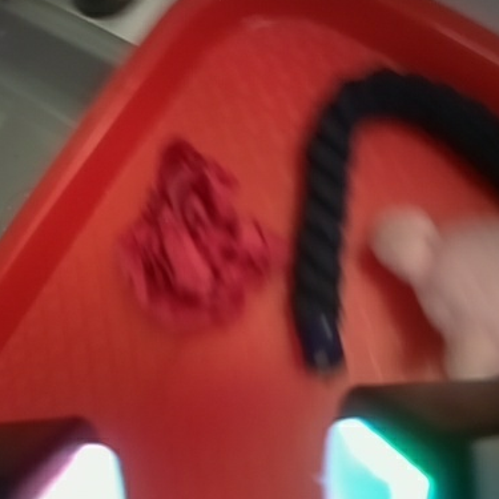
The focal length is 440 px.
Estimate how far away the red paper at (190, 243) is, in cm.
15.4
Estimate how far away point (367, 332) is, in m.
0.142
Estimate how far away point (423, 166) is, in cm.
15.0
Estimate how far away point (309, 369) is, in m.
0.142
